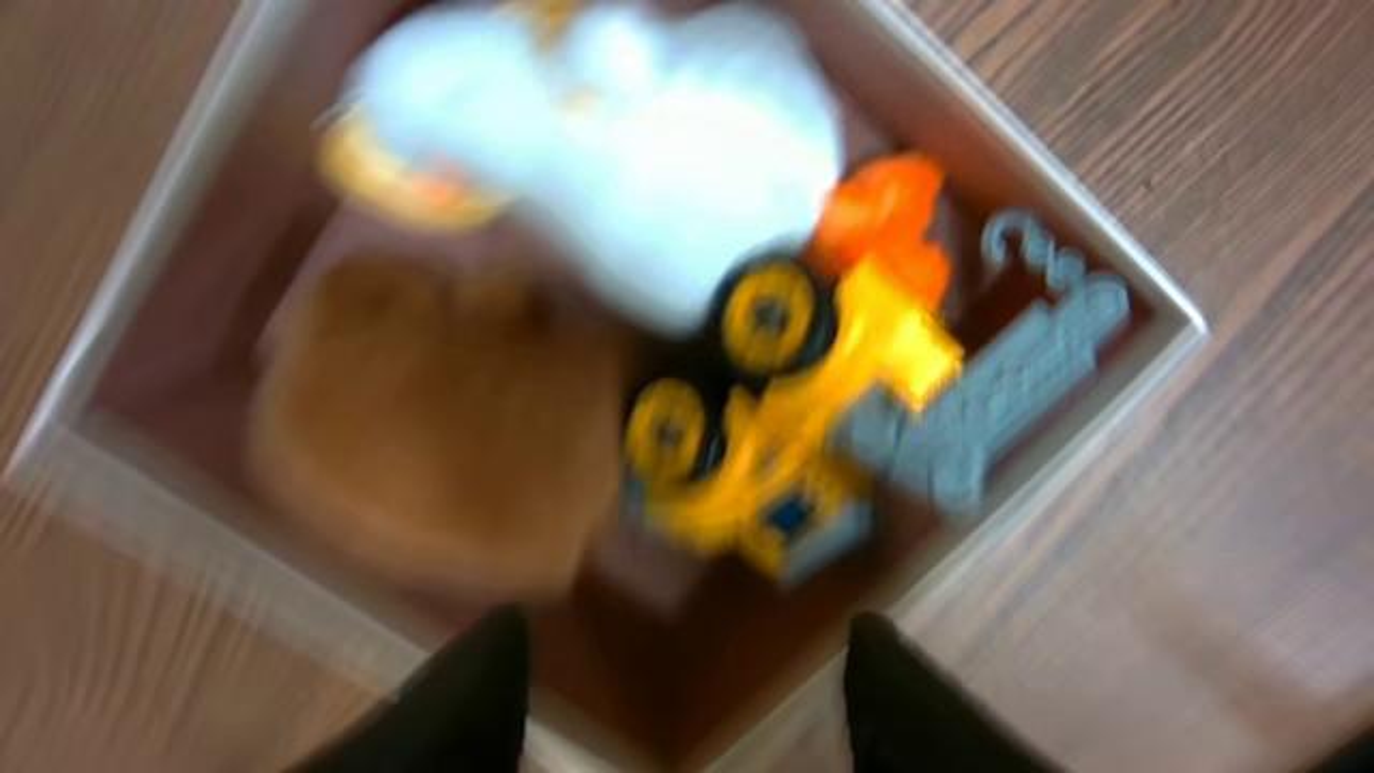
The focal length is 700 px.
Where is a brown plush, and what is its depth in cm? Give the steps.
Position in the image: (441, 400)
Opposite edges: (256, 397), (618, 457)
Span in pixels = √((618 - 256)² + (457 - 397)²) = 367 px
Physical span ≈ 9.6 cm
Depth = focal length · physical span / span in pixels = 700 · 9.6 / 367 = 18.3 cm
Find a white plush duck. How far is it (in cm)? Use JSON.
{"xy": [651, 125], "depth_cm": 15.7}
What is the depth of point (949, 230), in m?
0.229
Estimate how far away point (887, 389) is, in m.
0.176
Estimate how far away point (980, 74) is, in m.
0.218
